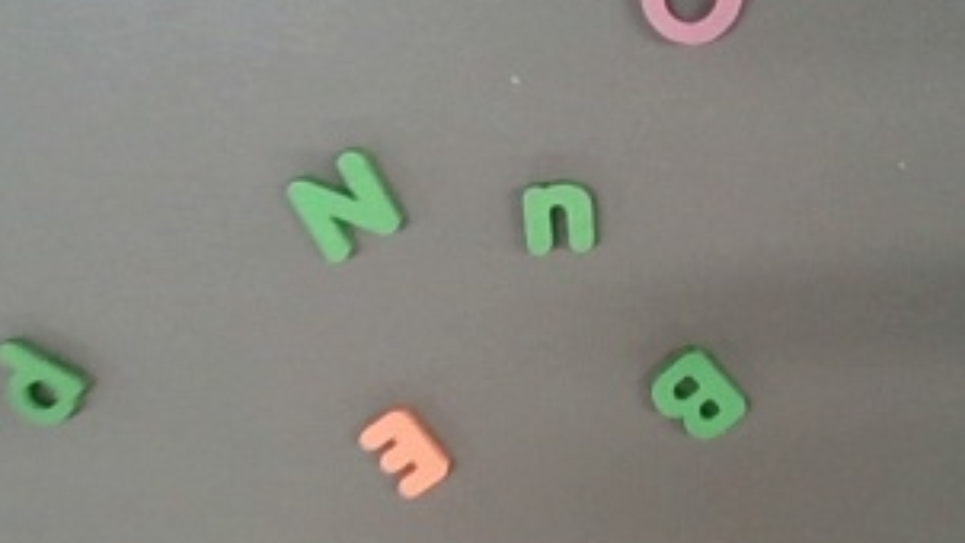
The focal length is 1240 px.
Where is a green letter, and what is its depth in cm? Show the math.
Position in the image: (321, 206)
Opposite edges: (308, 227), (385, 182)
Span in pixels = sqrt((385 - 308)^2 + (227 - 182)^2) = 89 px
Actual span ≈ 3.1 cm
Depth = focal length * actual span / span in pixels = 1240 * 3.1 / 89 = 43.2 cm
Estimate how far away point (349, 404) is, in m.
0.459
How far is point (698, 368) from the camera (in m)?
0.445
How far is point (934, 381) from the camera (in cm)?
45.2
